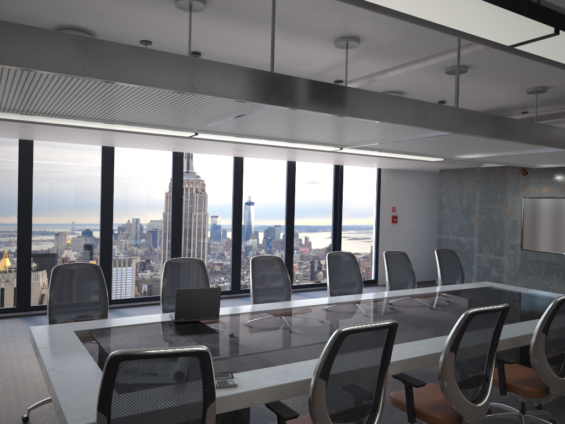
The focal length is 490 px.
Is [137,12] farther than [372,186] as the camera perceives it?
No

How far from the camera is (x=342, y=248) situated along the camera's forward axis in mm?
10201

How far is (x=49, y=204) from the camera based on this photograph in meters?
7.31

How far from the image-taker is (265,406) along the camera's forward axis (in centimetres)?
416

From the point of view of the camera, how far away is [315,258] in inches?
390

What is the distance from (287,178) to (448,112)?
5.97 m

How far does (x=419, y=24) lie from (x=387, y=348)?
185 centimetres

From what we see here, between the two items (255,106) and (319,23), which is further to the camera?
(319,23)

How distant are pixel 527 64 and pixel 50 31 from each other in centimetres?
505

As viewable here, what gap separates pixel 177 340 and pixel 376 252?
774 centimetres

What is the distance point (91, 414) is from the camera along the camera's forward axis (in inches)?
87.4

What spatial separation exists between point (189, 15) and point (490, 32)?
267cm

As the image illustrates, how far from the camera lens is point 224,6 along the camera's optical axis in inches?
160

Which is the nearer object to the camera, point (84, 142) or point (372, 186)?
point (84, 142)

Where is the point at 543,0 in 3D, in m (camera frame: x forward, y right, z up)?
(2.73, 1.46, 1.18)

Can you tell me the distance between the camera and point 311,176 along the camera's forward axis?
981 cm

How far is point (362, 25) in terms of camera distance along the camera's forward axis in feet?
14.4

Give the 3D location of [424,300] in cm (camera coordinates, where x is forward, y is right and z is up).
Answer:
(519, 151, -93)

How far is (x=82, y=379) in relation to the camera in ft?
8.70

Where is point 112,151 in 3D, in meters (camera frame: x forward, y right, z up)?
(7.75, -2.70, 0.96)

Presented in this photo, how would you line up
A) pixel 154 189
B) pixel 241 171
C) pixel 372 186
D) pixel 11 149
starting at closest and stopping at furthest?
pixel 11 149, pixel 154 189, pixel 241 171, pixel 372 186

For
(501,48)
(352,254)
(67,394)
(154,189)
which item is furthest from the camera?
(154,189)

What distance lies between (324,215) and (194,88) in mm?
7581
